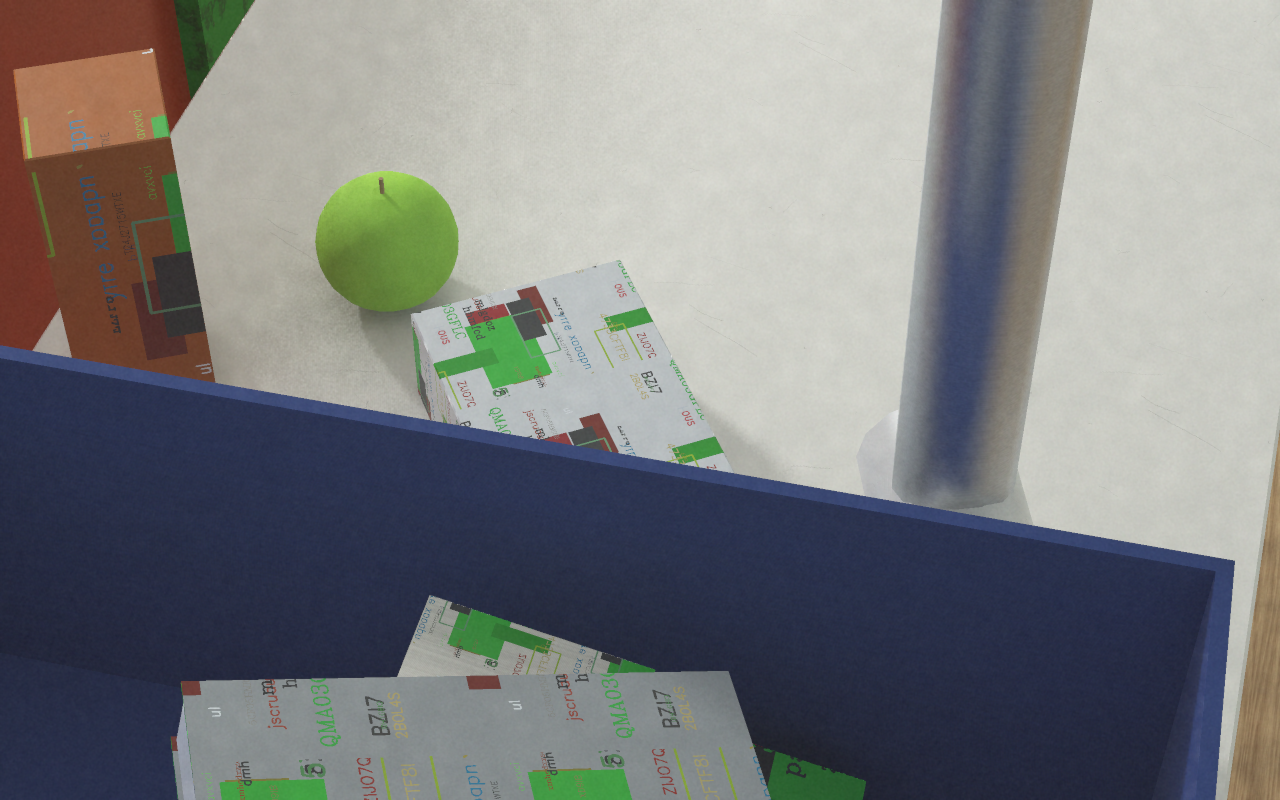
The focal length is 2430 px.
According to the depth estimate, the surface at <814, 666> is 104cm from the camera.
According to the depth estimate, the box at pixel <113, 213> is 118cm from the camera.
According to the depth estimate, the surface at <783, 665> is 104cm from the camera.
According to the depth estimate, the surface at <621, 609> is 104cm from the camera.
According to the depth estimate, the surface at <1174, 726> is 100cm from the camera.
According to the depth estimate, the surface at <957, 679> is 102cm from the camera.
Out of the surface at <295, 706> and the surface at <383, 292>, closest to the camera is the surface at <295, 706>.
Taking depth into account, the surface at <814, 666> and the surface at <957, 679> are 6cm apart.
